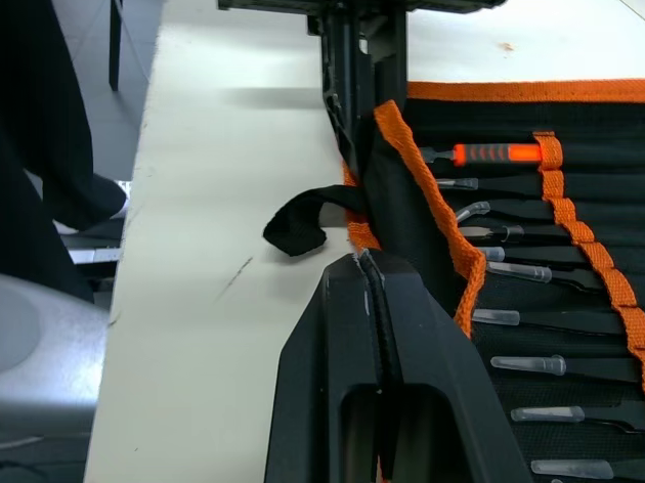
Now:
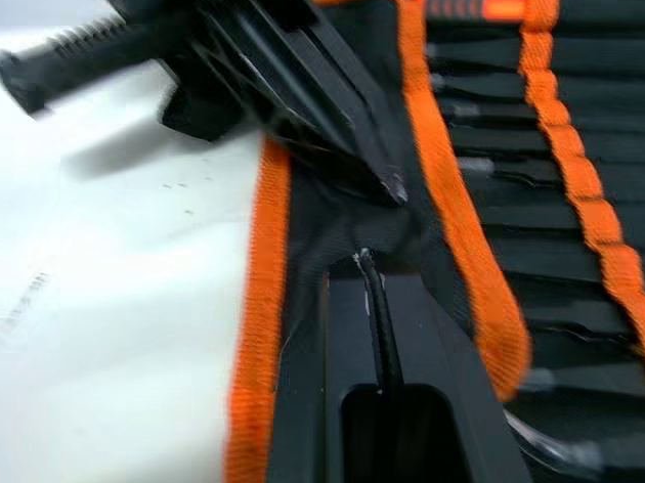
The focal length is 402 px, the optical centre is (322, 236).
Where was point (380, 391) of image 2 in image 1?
on the gripper
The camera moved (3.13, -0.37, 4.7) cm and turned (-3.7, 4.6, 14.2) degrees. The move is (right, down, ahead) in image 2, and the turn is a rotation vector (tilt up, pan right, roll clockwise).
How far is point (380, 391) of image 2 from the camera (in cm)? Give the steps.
Match in image 1: it moves with the camera, so can't triangulate
Depth by eye: about 5.8 cm
